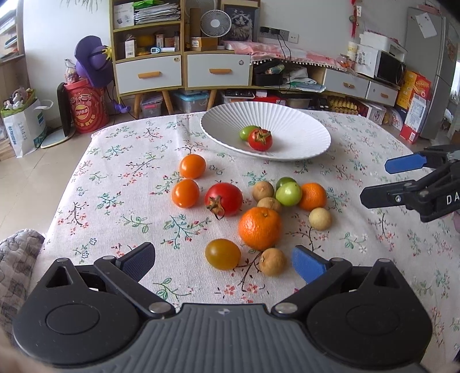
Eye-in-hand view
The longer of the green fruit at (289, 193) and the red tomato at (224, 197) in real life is the red tomato.
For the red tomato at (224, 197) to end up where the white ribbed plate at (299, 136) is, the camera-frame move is 5.1in to the right, 4.1in up and 4.9in forward.
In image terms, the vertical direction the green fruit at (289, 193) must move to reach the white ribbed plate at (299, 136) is up.
